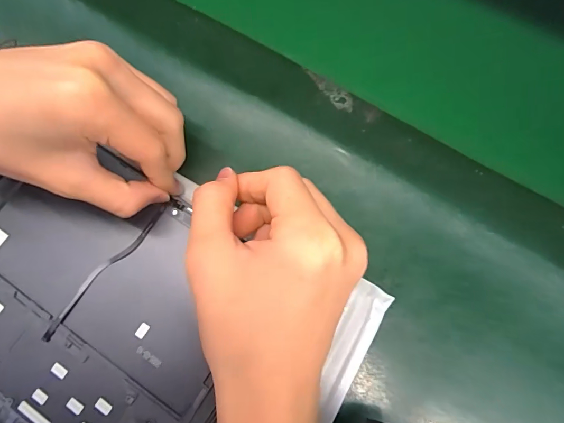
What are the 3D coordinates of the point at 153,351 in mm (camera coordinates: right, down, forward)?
(-77, 84, 225)

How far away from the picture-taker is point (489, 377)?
0.220 meters

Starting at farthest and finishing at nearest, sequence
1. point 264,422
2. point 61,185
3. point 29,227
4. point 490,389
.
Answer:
point 29,227, point 490,389, point 61,185, point 264,422

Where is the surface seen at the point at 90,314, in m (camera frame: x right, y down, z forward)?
(-0.118, 0.064, 0.230)

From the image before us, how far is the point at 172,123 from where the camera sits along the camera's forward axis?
21.8 centimetres

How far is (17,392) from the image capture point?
218 mm

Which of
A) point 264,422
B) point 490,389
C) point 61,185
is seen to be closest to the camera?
point 264,422

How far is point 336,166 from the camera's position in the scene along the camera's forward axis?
255mm

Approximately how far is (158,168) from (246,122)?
77 mm

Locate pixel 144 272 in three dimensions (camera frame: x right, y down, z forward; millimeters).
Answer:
(-88, 39, 240)

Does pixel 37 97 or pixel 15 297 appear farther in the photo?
pixel 15 297

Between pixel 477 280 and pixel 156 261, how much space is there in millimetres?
200

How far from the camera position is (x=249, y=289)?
0.542ft

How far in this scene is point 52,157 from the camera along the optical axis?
0.184 metres

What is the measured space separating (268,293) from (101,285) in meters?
0.132

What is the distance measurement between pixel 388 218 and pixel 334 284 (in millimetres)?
99

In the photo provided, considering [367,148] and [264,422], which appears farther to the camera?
[367,148]

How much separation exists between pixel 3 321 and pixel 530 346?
0.317 meters

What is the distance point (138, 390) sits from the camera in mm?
218

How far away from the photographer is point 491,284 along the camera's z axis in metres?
0.231

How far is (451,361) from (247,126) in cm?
19.7

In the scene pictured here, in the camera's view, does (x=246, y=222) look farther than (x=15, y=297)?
No

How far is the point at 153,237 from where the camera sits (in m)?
0.246
